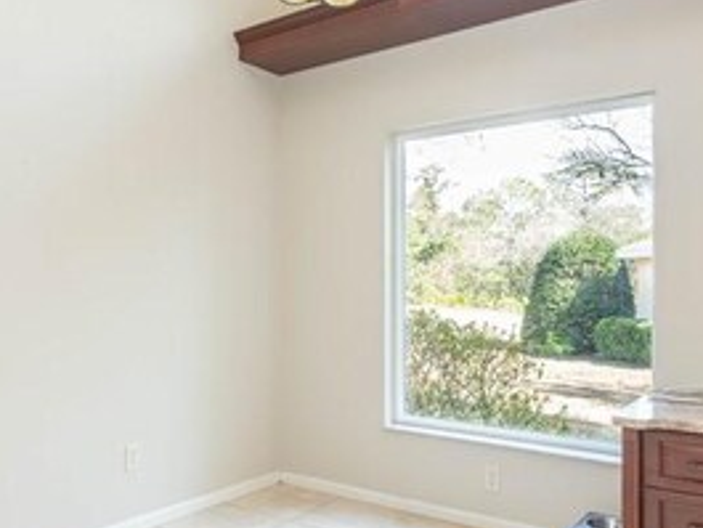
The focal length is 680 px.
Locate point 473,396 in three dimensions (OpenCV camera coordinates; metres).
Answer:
(0.68, 0.75, 3.81)

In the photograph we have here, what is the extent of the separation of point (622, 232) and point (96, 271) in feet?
8.46

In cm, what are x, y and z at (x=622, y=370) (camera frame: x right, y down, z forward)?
(129, 51, 327)

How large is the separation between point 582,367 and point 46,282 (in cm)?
264

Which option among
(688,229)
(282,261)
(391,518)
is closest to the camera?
(688,229)

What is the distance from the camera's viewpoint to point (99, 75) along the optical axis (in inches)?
133

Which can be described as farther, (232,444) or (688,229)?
(232,444)

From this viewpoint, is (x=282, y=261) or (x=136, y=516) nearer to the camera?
(x=136, y=516)

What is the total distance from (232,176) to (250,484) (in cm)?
191

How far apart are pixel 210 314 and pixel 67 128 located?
1.32 m

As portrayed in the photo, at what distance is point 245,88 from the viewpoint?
421 cm

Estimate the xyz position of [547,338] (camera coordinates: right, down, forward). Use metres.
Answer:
(1.02, 0.39, 3.55)

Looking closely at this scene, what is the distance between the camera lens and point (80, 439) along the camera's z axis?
3.27 m

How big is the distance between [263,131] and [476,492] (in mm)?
2521

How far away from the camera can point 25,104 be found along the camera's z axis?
307 cm

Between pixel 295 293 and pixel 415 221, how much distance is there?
3.03ft

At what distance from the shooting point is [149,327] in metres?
3.62

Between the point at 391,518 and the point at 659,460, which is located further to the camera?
the point at 391,518

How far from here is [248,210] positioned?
13.9 feet

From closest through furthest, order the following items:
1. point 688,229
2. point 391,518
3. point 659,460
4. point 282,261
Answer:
point 659,460 < point 688,229 < point 391,518 < point 282,261

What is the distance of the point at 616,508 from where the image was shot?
318 cm

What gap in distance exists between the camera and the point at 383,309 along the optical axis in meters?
4.01

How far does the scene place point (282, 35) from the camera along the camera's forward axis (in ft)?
12.8
